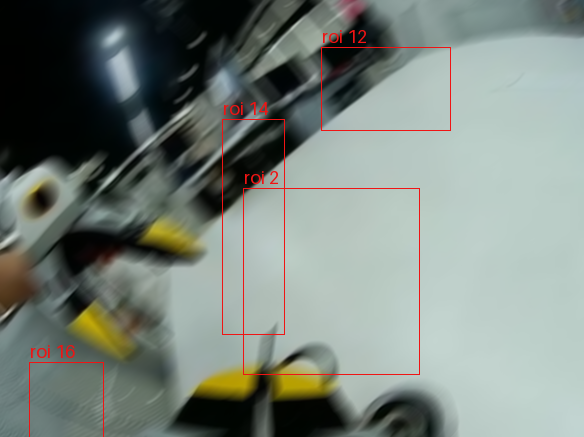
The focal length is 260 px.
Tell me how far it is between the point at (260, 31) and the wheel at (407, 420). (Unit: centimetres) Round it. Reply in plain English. ~429 centimeters
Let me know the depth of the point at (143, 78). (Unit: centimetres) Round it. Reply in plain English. The depth is 262 centimeters.
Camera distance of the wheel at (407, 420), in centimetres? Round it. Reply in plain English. It's about 7 centimeters away.
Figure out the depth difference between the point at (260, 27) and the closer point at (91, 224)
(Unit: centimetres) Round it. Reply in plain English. Around 293 centimeters deeper.
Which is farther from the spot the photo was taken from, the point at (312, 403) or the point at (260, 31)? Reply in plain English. It would be the point at (260, 31).
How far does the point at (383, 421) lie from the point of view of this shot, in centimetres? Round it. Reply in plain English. 8 centimeters.
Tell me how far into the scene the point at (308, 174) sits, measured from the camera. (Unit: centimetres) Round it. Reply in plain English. Close to 43 centimeters.
